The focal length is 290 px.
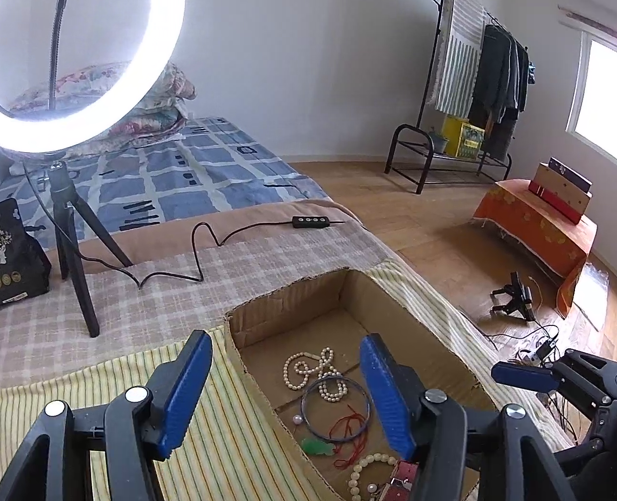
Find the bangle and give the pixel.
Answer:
(336, 407)

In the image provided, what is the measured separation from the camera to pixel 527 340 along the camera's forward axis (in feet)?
2.691

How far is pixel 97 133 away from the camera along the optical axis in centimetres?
21.7

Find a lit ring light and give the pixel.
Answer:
(67,52)

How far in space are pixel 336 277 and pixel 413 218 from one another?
1206 mm

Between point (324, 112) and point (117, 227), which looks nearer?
point (117, 227)

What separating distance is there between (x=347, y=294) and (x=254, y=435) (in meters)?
0.196

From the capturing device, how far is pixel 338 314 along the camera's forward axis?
0.353m

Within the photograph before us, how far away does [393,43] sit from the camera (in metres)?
1.559

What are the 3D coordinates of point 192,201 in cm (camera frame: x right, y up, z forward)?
(-24.4, 10.7, 58.6)

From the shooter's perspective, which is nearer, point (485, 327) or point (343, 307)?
point (343, 307)

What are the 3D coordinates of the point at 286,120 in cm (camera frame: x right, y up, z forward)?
(-11.5, 76.3, 159.8)

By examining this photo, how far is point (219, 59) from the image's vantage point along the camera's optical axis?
1.202 meters

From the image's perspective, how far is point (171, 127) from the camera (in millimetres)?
898

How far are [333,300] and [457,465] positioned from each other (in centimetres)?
30.5

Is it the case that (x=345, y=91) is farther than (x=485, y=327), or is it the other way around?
(x=345, y=91)

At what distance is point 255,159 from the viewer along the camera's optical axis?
86.0 centimetres

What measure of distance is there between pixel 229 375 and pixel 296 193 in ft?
1.591

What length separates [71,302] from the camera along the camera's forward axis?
292mm
